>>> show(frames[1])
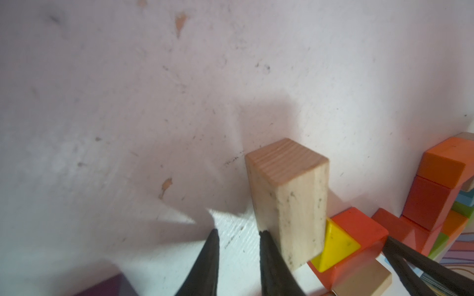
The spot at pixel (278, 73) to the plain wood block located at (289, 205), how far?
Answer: The Euclidean distance from the spot at pixel (278, 73) to the plain wood block located at (289, 205) measures 2.2 in.
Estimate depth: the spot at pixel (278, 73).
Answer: Measured from the camera, the spot at pixel (278, 73) is 3.1 in away.
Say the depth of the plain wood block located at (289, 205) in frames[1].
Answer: The depth of the plain wood block located at (289, 205) in frames[1] is 2.8 in.
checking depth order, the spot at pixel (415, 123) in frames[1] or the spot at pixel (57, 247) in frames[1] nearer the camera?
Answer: Comparing the spot at pixel (415, 123) in frames[1] and the spot at pixel (57, 247) in frames[1], the smaller distance from the camera belongs to the spot at pixel (57, 247) in frames[1].
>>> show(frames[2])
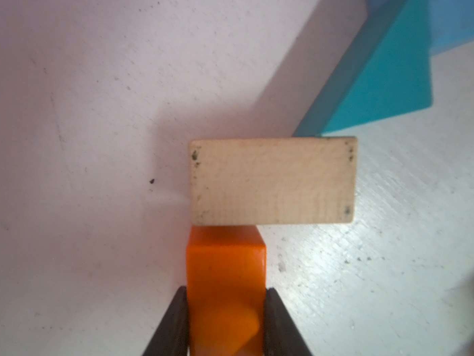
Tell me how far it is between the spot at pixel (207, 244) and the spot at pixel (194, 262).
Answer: As the crow flies, the spot at pixel (207, 244) to the spot at pixel (194, 262) is 0.3 in.
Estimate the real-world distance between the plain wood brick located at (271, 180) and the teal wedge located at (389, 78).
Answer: Going straight from the plain wood brick located at (271, 180) to the teal wedge located at (389, 78) covers 1.9 in.
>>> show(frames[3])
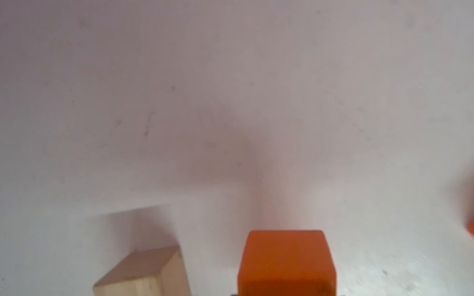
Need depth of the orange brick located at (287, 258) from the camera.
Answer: The estimated depth of the orange brick located at (287, 258) from the camera is 3.2 in.
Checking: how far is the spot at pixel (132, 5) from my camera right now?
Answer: From where the picture was taken, the spot at pixel (132, 5) is about 5.9 in away.
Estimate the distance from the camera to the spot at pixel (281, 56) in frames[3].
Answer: The scene depth at the spot at pixel (281, 56) in frames[3] is 5.4 in.
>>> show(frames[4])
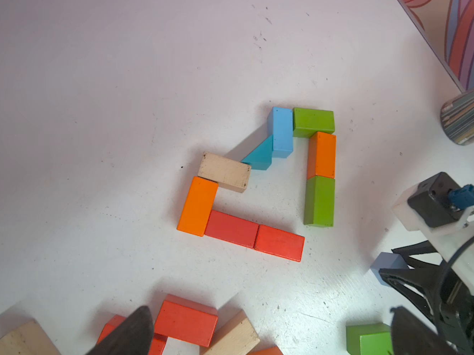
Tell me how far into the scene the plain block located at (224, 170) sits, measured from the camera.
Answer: The camera is separated from the plain block located at (224, 170) by 11.4 in.
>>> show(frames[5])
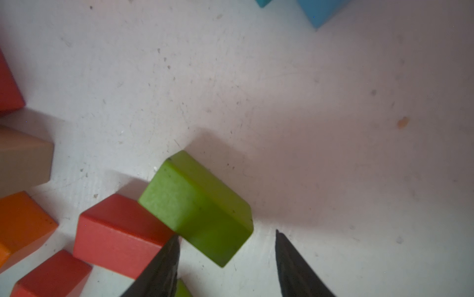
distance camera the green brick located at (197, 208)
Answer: The depth of the green brick located at (197, 208) is 3.6 in.
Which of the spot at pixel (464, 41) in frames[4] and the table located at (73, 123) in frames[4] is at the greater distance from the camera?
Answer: Between the spot at pixel (464, 41) in frames[4] and the table located at (73, 123) in frames[4], the one lying at greater depth is the spot at pixel (464, 41) in frames[4].
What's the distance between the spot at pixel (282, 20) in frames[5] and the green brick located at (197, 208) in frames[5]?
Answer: In the real scene, the spot at pixel (282, 20) in frames[5] and the green brick located at (197, 208) in frames[5] are separated by 4.5 in, point to point.
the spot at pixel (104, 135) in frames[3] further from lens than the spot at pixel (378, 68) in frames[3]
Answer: Yep
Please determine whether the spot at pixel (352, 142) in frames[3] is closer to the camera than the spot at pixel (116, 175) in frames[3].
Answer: Yep
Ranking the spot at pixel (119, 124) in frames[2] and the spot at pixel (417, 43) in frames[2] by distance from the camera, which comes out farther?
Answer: Checking the spot at pixel (119, 124) in frames[2] against the spot at pixel (417, 43) in frames[2], the farther from the camera turns out to be the spot at pixel (119, 124) in frames[2].
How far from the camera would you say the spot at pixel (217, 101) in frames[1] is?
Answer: The depth of the spot at pixel (217, 101) in frames[1] is 2.9 in.
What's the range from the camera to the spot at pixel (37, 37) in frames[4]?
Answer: The spot at pixel (37, 37) in frames[4] is at a depth of 12.7 in.
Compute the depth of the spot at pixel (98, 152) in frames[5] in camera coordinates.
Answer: Looking through the camera, the spot at pixel (98, 152) in frames[5] is about 4.6 in away.
